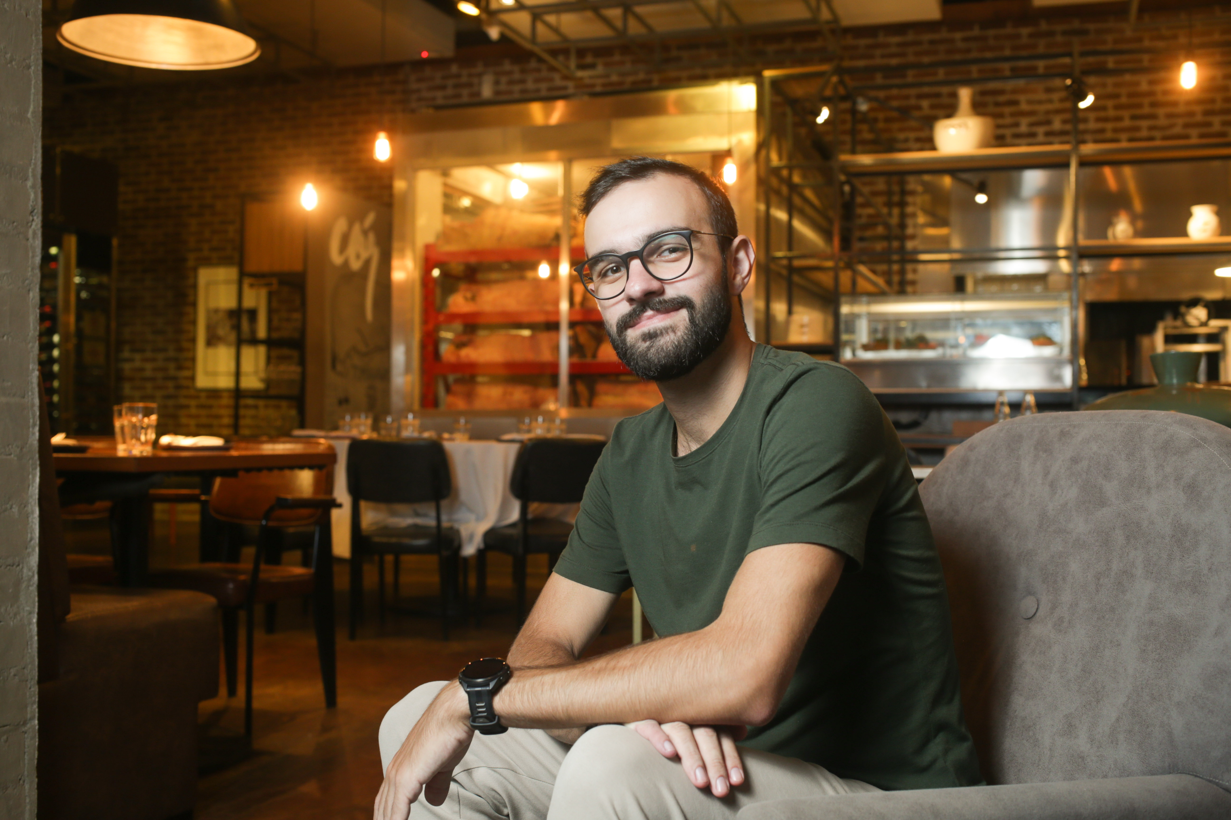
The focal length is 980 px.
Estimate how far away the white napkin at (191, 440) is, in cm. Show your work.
Endpoints: (158, 440), (225, 443)
Actual size ≈ 21.1 cm
Size in the image = √((225 - 158)² + (443 - 440)²) = 67 px
Depth = focal length × actual size / size in the image = 980 × 21.1 / 67 = 308.6 cm
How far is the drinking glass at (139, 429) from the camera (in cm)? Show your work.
Endpoints: (139, 402), (139, 455)
Actual size ≈ 15.7 cm
Size in the image = 455 - 402 = 53 px
Depth = focal length × actual size / size in the image = 980 × 15.7 / 53 = 290.3 cm
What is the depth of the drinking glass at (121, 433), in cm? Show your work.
Endpoints: (122, 404), (122, 455)
Actual size ≈ 15.2 cm
Size in the image = 455 - 404 = 51 px
Depth = focal length × actual size / size in the image = 980 × 15.2 / 51 = 292.1 cm
